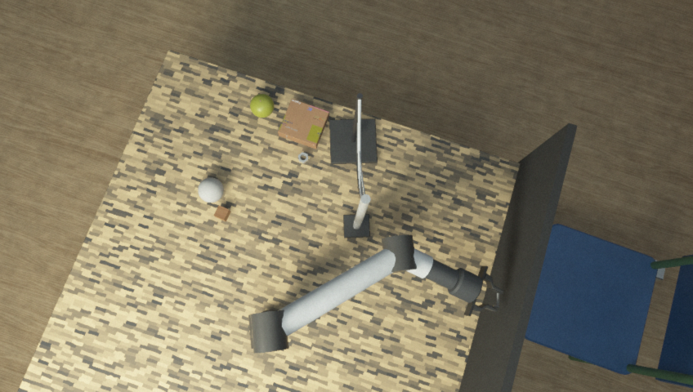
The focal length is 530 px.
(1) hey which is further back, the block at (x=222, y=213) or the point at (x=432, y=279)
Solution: It would be the block at (x=222, y=213).
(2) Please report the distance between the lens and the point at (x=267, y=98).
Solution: 1.45 m or so.
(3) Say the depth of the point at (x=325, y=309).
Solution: Roughly 1.08 m.
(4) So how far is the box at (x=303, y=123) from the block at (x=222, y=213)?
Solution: approx 0.33 m
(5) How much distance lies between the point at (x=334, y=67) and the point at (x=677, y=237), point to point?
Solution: Somewhere around 1.77 m.
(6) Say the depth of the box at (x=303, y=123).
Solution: Roughly 1.46 m from the viewpoint.
